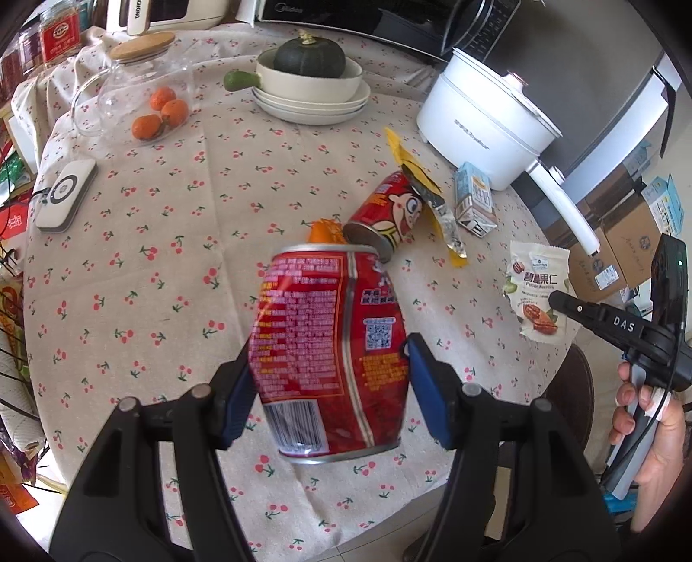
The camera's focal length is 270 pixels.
Measure the cherry-print tablecloth @ (173, 242) to the dented red can @ (331, 350), straight line.
A. 3.7 inches B. 7.3 inches C. 1.9 inches
B
Which has the larger depth value, the green squash @ (309, 56) or the dented red can @ (331, 350)?
A. the dented red can B. the green squash
B
Along the viewing direction, how far away is pixel (385, 363)?
A. 3.8 inches B. 1.8 inches
A
